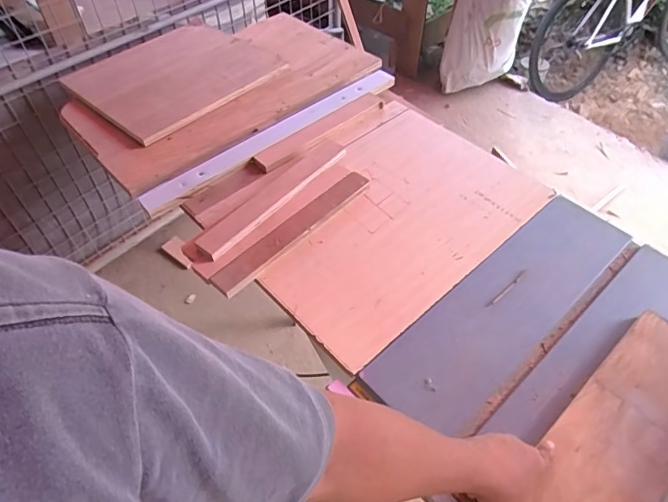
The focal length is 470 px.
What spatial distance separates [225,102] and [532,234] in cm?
71.1

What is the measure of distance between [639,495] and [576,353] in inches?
7.60

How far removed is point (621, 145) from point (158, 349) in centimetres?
229.3

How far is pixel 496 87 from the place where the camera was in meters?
2.236

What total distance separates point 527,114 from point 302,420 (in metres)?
2.221

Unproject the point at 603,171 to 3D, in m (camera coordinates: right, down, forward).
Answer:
(1.127, -0.332, 1.958)

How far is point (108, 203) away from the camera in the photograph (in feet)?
4.813

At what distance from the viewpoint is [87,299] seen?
0.577 feet

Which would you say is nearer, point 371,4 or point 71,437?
point 71,437

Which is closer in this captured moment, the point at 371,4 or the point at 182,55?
the point at 182,55

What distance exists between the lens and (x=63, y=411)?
15.7cm

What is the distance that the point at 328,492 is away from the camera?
0.364 metres

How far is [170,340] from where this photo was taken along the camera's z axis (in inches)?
8.39

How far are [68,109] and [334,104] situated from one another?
590mm

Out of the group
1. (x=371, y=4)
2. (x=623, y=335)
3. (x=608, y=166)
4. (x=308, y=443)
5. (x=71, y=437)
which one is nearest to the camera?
(x=71, y=437)

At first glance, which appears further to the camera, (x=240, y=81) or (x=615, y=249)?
(x=240, y=81)

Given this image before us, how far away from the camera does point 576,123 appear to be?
6.908 ft

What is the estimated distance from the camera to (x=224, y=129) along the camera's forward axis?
1.016 meters

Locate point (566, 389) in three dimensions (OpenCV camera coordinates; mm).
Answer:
(325, 193, 654)

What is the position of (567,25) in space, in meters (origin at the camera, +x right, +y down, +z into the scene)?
(1.228, -1.187, 2.466)

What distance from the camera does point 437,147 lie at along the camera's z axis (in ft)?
3.170

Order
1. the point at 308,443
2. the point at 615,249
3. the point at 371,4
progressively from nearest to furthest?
1. the point at 308,443
2. the point at 615,249
3. the point at 371,4

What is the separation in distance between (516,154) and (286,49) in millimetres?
1317
